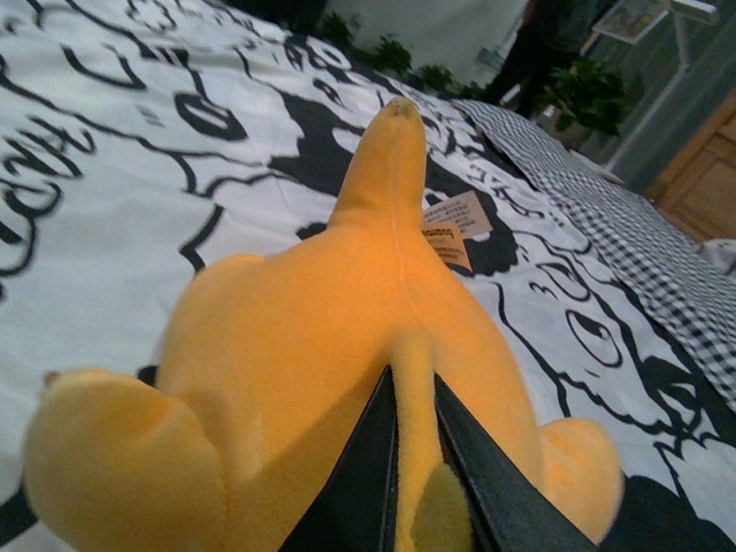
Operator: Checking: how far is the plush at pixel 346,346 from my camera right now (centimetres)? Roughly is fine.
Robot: 12
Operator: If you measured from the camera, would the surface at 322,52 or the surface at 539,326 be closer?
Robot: surface at 539,326
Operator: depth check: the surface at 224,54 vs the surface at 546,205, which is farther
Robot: surface at 546,205
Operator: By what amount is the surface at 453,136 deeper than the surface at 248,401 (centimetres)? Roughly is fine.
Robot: 89
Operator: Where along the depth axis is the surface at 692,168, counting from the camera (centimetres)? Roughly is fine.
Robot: 165
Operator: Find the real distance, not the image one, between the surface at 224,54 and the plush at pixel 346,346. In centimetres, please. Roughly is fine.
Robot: 65
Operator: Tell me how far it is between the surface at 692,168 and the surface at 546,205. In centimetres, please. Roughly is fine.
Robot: 120
